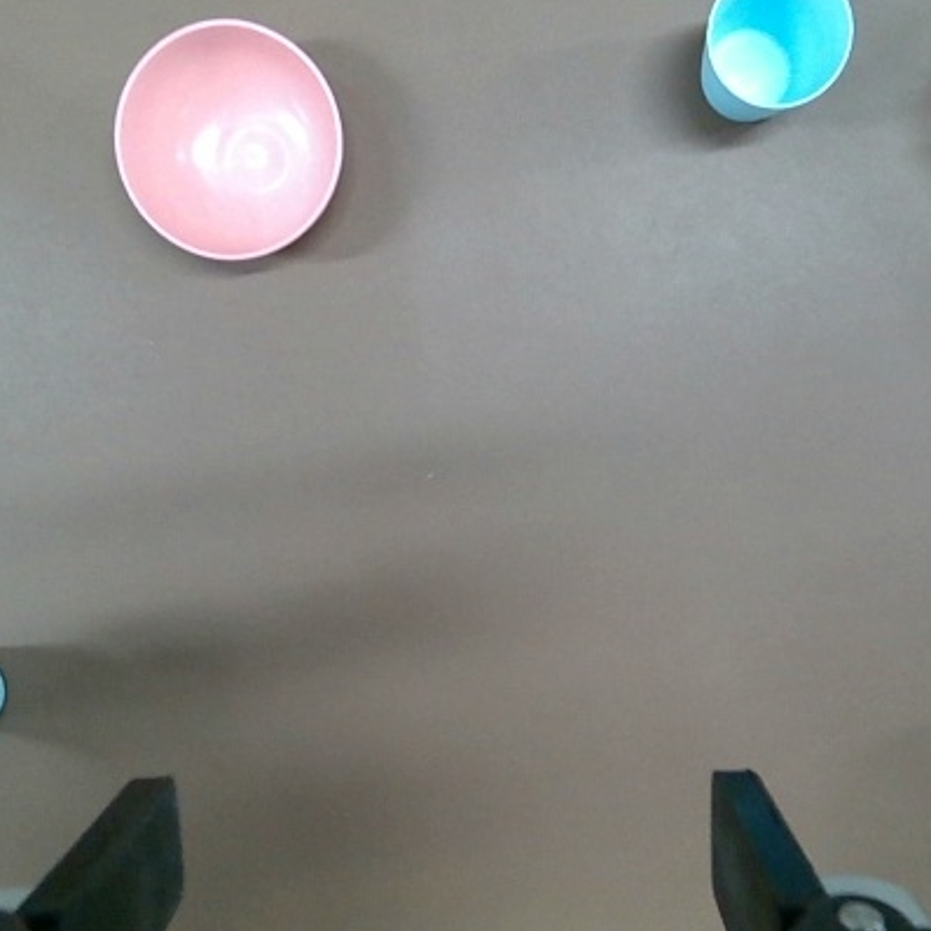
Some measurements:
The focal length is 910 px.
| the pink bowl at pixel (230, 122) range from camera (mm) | 561 |
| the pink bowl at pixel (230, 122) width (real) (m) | 0.13 |
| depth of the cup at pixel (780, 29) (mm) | 535 |
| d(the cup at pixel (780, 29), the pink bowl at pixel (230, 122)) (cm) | 34 |
